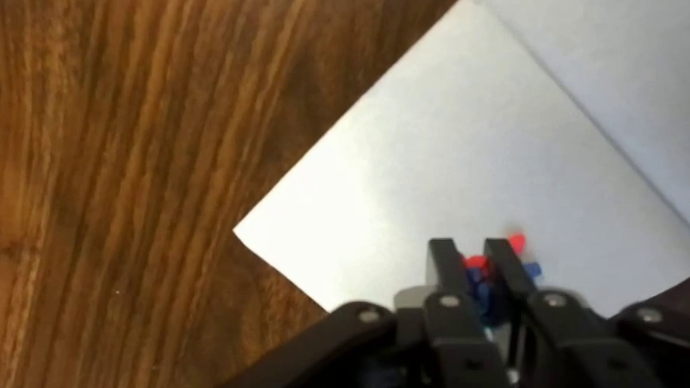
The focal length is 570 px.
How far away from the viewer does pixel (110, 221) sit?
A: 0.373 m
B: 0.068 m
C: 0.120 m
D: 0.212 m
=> D
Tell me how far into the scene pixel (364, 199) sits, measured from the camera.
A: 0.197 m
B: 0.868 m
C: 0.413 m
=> A
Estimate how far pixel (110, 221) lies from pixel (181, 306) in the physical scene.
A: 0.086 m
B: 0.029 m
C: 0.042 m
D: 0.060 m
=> C
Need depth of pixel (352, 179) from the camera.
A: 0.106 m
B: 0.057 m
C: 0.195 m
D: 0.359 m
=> C
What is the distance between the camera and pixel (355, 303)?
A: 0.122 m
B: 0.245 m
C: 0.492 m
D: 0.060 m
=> A
